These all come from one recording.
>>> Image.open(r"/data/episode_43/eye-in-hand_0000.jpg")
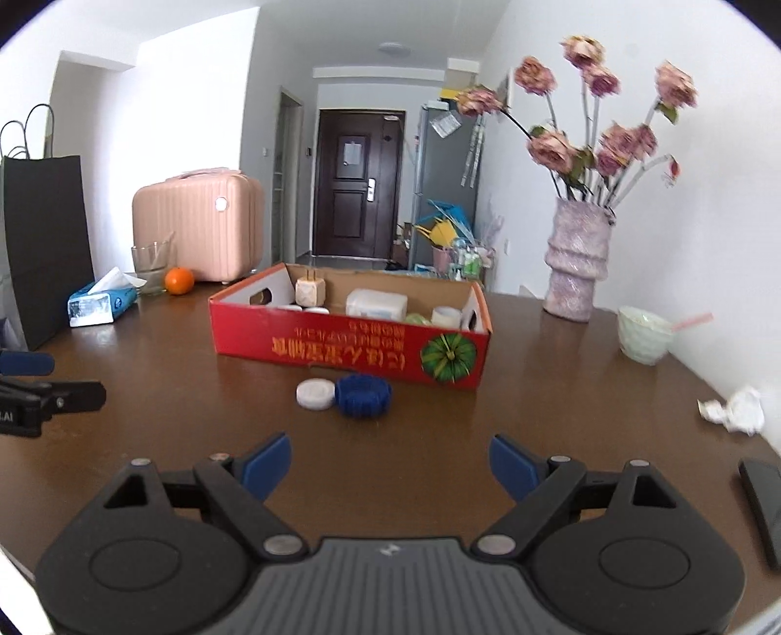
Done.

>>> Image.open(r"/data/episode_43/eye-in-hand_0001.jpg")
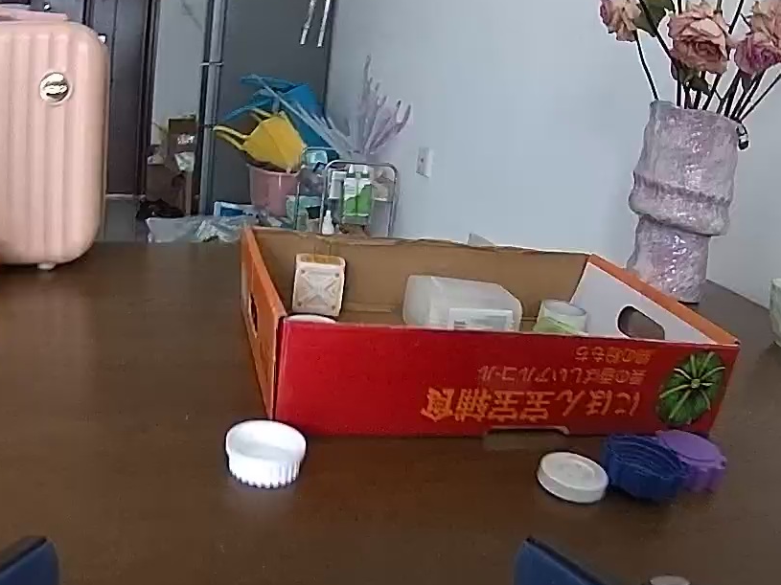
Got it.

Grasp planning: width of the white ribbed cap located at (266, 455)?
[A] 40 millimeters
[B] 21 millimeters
[A]
